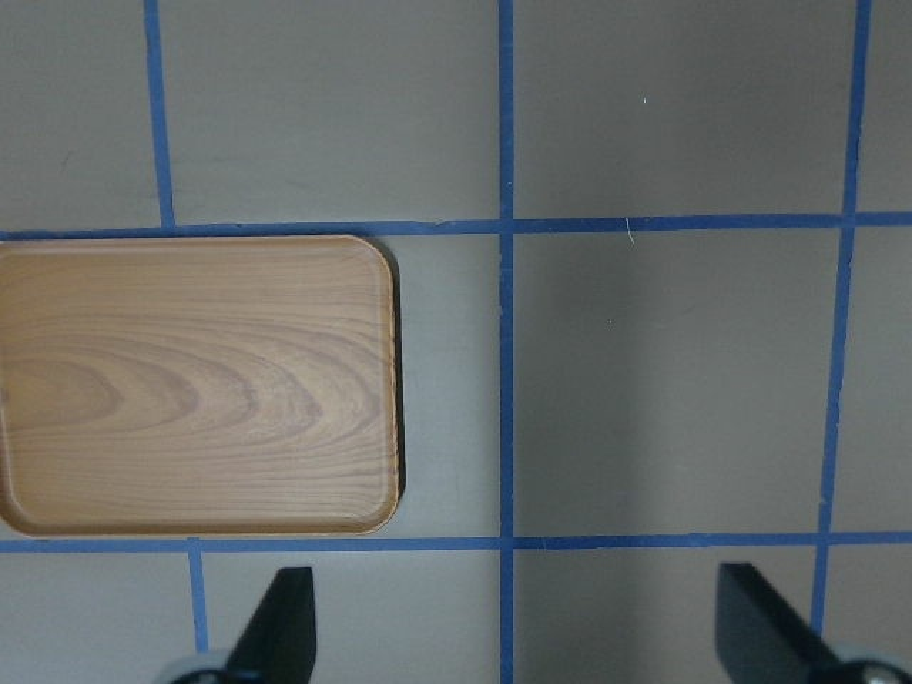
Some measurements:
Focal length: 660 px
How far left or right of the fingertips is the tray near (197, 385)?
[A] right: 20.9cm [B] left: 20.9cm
B
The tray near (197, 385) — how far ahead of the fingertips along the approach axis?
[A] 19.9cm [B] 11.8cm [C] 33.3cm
C
